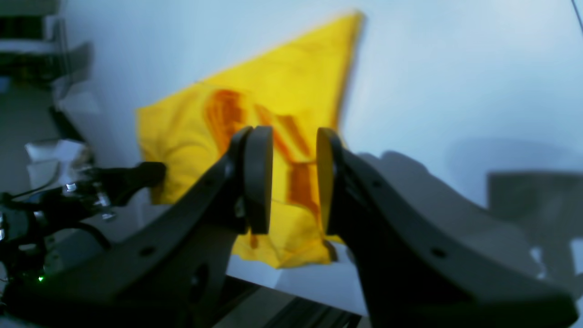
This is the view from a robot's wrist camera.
1. Where along the depth axis is the spot at [537, 56], counting from the camera? Answer in m. Just the number.
0.126
2. i need the depth for the spot at [288, 56]
Answer in m. Just the number.
0.221
3. Compared to the spot at [574, 207], how much farther from the lens is the spot at [248, 270]? Answer in m. Just the number.
0.191
4. What's the depth to the spot at [391, 173]? Answer in m. Just the number.
0.183
5. Say whether the spot at [355, 45] sits closer to the lens than the spot at [569, 225] does. Return a boolean.
False
